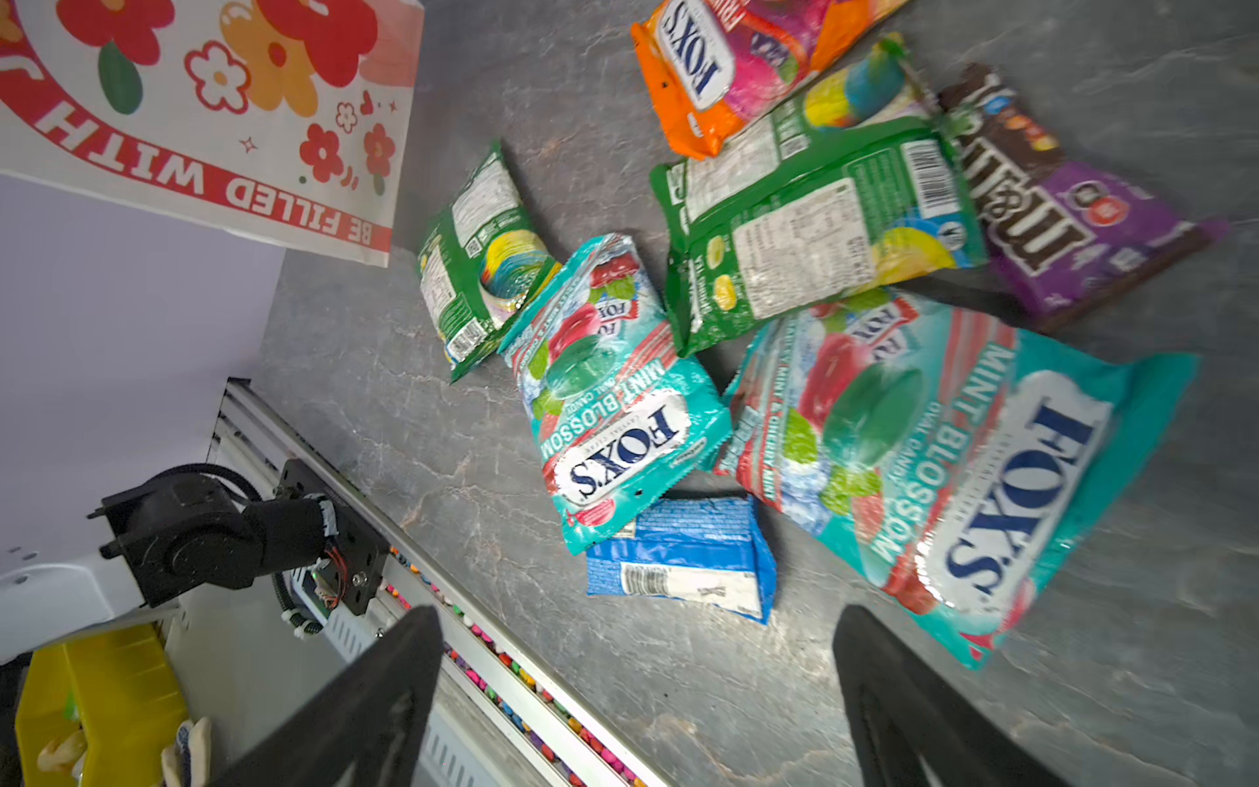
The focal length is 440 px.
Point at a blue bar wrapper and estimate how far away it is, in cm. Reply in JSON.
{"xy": [692, 550], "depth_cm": 25.3}
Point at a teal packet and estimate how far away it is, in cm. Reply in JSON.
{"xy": [627, 411], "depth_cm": 26.9}
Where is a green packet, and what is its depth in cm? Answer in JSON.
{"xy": [487, 263], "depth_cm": 34.2}
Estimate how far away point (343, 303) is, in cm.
49.4
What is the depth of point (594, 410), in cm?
27.6
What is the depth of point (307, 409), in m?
0.507
